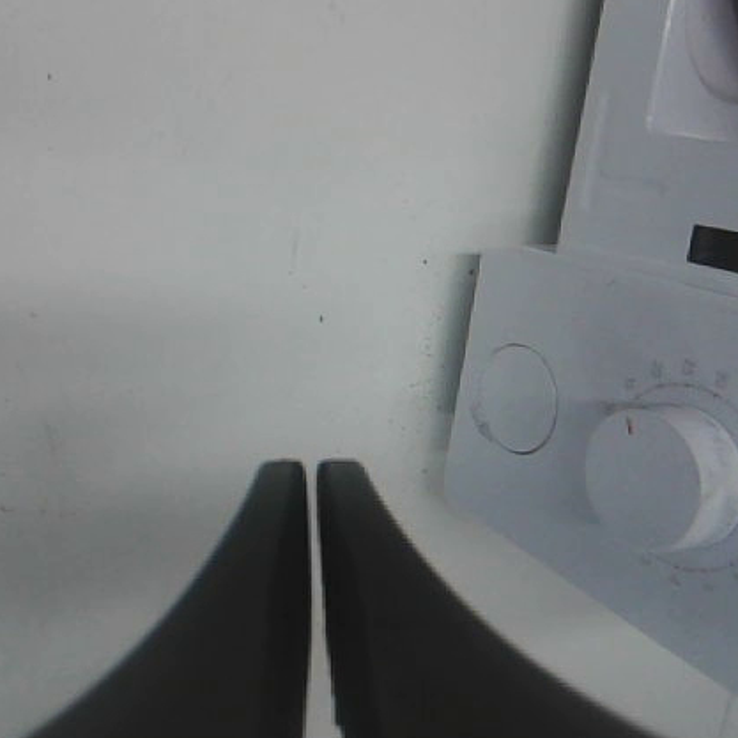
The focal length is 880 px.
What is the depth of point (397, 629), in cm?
7.8
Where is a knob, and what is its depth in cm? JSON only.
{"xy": [666, 482], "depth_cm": 21.7}
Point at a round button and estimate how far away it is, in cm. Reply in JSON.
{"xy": [515, 400], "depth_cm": 28.3}
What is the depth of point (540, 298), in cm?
27.6
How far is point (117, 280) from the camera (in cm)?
25.9
